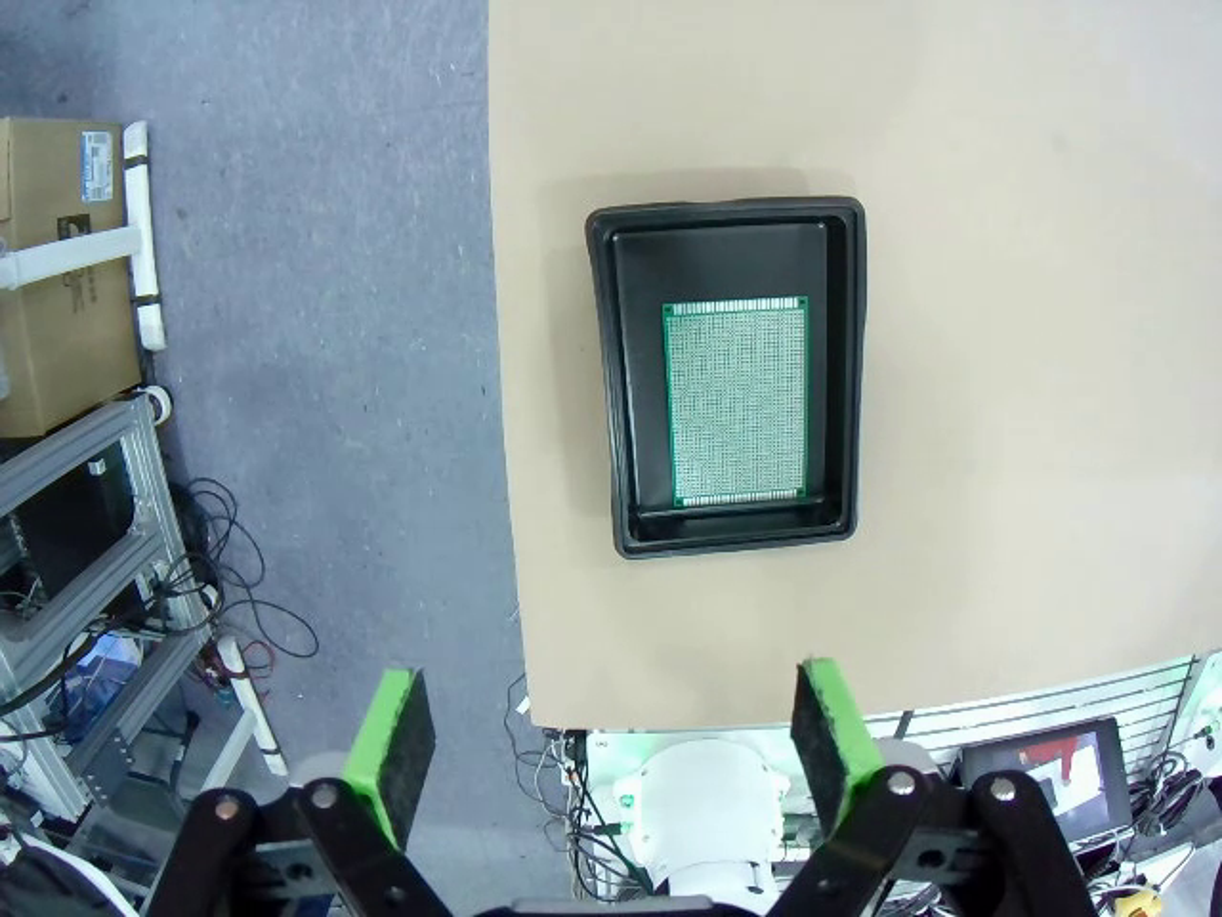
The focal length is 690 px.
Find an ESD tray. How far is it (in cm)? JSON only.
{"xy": [726, 214], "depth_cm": 31.8}
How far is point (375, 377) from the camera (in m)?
1.27
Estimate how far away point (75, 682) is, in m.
1.28
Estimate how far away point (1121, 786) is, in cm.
61.8
